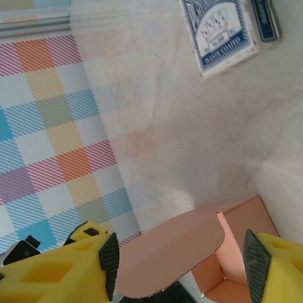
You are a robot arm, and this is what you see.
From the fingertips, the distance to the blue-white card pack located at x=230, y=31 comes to 0.13 m.
